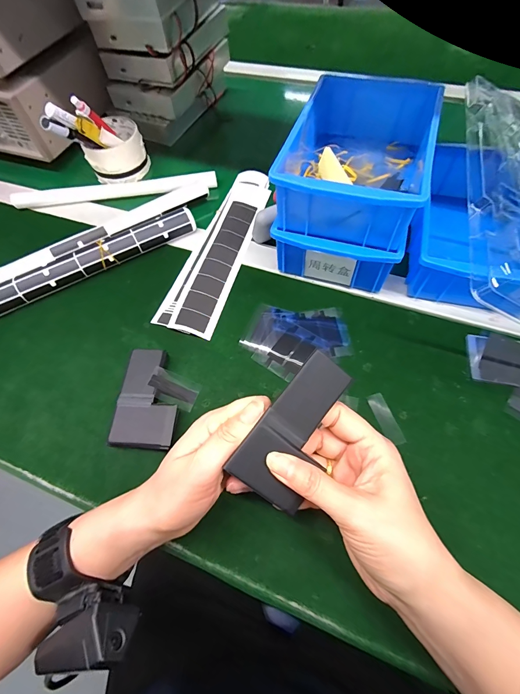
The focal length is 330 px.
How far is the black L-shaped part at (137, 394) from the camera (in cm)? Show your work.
Edges: (157, 350), (138, 448)
True size ~ 9.8 cm
Size in pixels = sqrt((157 - 138)**2 + (448 - 350)**2) = 100 px
Distance from the camera = focal length * true size / size in pixels = 330 * 9.8 / 100 = 32.3 cm
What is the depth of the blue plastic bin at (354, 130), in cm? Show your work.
Edges: (357, 76), (357, 246)
True size ~ 18.0 cm
Size in pixels = 246 - 76 = 170 px
Distance from the camera = focal length * true size / size in pixels = 330 * 18.0 / 170 = 34.9 cm
